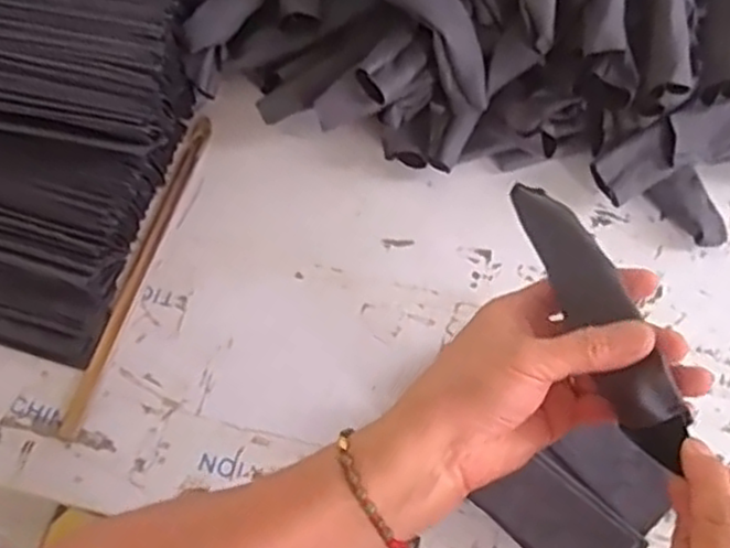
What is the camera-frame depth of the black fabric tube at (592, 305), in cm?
39.9
